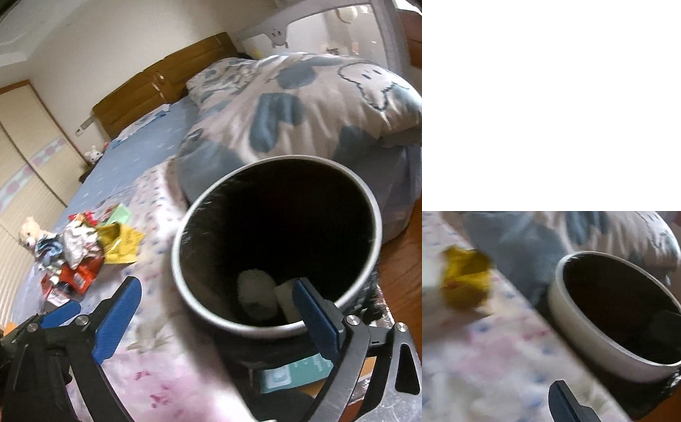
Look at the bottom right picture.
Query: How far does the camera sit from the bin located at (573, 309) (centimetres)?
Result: 22.6 cm.
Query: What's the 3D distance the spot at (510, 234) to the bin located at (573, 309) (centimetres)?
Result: 19.1 cm.
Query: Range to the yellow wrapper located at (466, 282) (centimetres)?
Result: 17.4 cm.
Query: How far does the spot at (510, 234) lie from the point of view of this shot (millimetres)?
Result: 349 mm.
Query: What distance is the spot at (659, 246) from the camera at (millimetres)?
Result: 509 mm.
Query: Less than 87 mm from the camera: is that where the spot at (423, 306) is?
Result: Nope.
